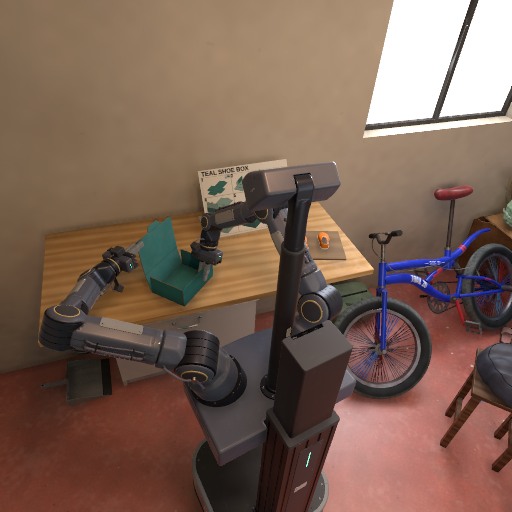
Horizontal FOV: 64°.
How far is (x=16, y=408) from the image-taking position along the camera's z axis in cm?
207.1

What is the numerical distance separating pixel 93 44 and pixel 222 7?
476 millimetres

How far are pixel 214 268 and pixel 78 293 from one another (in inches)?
25.55

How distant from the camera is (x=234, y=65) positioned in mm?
1610

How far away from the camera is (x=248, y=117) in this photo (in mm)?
1767

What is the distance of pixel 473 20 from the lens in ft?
6.417

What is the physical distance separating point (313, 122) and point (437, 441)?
1687mm

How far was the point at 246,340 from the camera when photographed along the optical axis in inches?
52.29

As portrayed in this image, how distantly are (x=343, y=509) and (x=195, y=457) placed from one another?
0.701 metres

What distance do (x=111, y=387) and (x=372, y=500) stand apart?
140.4 cm

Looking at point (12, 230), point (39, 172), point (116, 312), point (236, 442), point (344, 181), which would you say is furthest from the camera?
point (344, 181)

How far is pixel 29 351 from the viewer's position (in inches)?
86.16

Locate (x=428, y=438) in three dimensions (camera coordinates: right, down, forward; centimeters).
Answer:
(87.0, 92.0, 204.8)

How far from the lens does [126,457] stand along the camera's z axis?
191.1 cm

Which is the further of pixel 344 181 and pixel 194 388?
pixel 344 181

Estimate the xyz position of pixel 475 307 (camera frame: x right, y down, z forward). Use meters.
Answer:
(1.337, 0.314, 2.474)

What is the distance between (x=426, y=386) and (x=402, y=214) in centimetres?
101.2

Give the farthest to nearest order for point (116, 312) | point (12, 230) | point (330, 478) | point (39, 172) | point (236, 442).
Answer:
point (330, 478) → point (12, 230) → point (39, 172) → point (116, 312) → point (236, 442)

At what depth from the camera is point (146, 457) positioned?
1.915m

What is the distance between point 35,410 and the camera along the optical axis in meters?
2.068

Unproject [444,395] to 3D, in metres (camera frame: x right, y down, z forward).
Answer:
(1.040, 0.769, 2.240)

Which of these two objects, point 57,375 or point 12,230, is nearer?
point 12,230

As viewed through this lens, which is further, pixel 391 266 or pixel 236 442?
pixel 391 266
